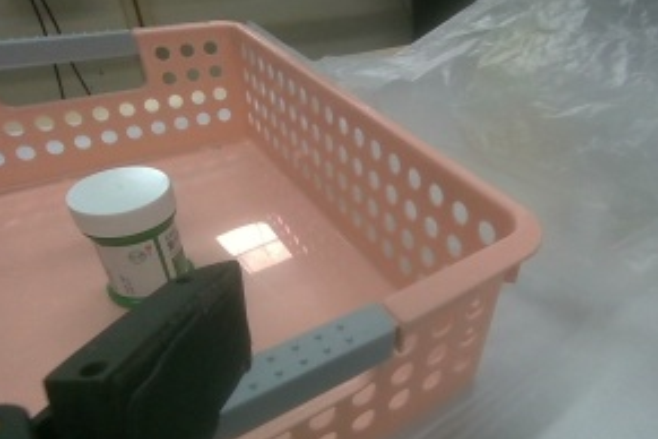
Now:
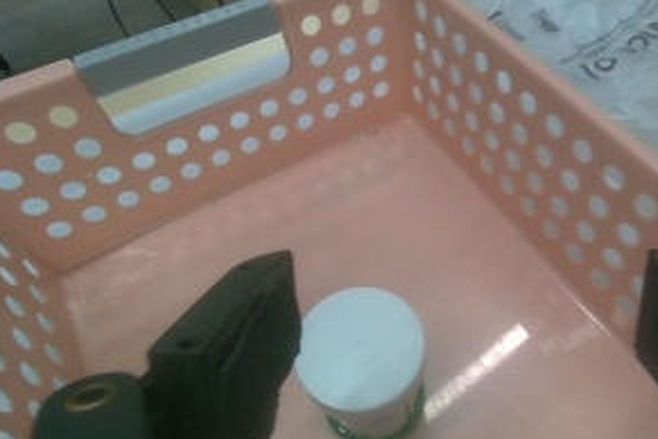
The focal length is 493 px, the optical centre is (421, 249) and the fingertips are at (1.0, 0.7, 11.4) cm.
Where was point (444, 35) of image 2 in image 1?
[263, 69]
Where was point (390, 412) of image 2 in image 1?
[141, 245]
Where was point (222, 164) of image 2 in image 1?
[84, 147]
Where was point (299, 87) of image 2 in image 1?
[153, 98]
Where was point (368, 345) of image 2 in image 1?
[127, 189]
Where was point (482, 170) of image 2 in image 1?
[294, 167]
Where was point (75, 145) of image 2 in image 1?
out of view
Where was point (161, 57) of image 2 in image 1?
[39, 52]
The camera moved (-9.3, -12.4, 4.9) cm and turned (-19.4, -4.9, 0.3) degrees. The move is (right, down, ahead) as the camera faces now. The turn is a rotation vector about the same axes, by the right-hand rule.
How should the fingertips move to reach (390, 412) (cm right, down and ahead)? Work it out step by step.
Match in image 1: (141, 245)
Lens distortion: small
Without the rotation = (141, 245) rotated by (19.4, 4.9, -0.3) degrees = (179, 76)
Parallax in y = 76 - 412 = -336 px
Pixels from centre = 76 - 249 = -173 px
Depth = (focal length * move down - pixels from centre * move ahead) / parallax = (493 * (-12.4) - (-173) * 4.9) / (-336) = (-6113.2 - (-847.7)) / (-336) = -5265.5 / (-336) = 15.7 cm
Right of the camera = (x - centre x) * depth / focal length = (390 - 421) * 15.7 / 493 = -1.0 cm
Down from the camera = (y - centre y) * depth / focal length = (412 - 249) * 15.7 / 493 = 5.2 cm
From the fingertips = (right, down, depth) - fingertips = (-1.0, 5.2, 15.7) - (1.0, 0.7, 11.4) = (-2.0, 4.5, 4.3) cm
If I closed now, would that point be between the fingertips? no
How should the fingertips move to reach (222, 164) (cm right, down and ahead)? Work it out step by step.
Match in image 1: (84, 147)
Lens distortion: small
Without the rotation = (84, 147) rotated by (19.4, 4.9, -0.3) degrees = (101, -34)
Parallax in y = -34 - 164 = -198 px
Pixels from centre = -34 - 249 = -283 px
Depth = (focal length * move down - pixels from centre * move ahead) / parallax = (493 * (-12.4) - (-283) * 4.9) / (-198) = (-6113.2 - (-1386.7)) / (-198) = -4726.5 / (-198) = 23.9 cm
Right of the camera = (x - centre x) * depth / focal length = (222 - 421) * 23.9 / 493 = -9.6 cm
Down from the camera = (y - centre y) * depth / focal length = (164 - 249) * 23.9 / 493 = -4.1 cm
From the fingertips = (right, down, depth) - fingertips = (-9.6, -4.1, 23.9) - (1.0, 0.7, 11.4) = (-10.6, -4.8, 12.5) cm
If I closed now, would that point be between the fingertips? no
